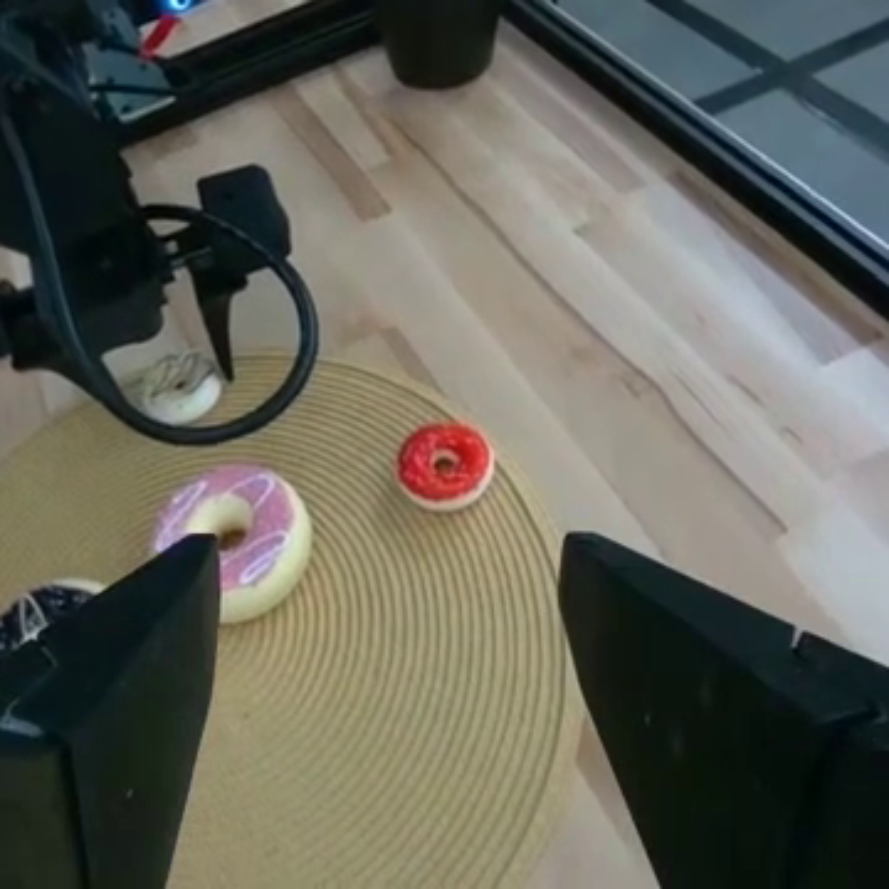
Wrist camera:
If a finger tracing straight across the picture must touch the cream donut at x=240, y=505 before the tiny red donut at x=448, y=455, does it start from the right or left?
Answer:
Left.
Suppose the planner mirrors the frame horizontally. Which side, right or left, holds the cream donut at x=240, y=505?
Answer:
Right.
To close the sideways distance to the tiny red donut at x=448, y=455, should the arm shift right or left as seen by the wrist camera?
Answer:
Right.
